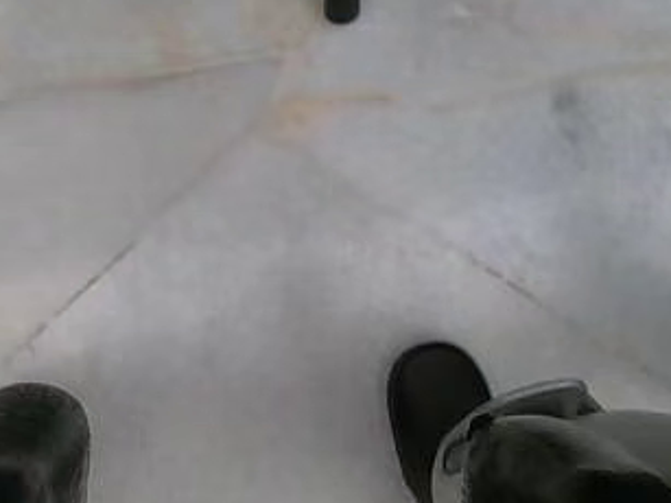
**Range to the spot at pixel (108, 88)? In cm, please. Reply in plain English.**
From the lens, the spot at pixel (108, 88) is about 63.7 cm away.

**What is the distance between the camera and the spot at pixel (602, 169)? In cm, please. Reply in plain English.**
Along the camera's viewing axis, the spot at pixel (602, 169) is 65.2 cm out.

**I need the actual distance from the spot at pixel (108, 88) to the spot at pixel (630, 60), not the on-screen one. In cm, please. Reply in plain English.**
Measured point to point, the spot at pixel (108, 88) and the spot at pixel (630, 60) are 36.1 cm apart.

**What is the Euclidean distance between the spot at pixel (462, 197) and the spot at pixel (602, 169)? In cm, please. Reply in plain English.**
The distance from the spot at pixel (462, 197) to the spot at pixel (602, 169) is 9.6 cm.

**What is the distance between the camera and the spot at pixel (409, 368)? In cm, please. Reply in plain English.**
In camera coordinates, the spot at pixel (409, 368) has a depth of 62.1 cm.

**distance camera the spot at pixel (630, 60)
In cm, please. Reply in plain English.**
From the viewpoint of this photo, the spot at pixel (630, 60) is 65.6 cm away.

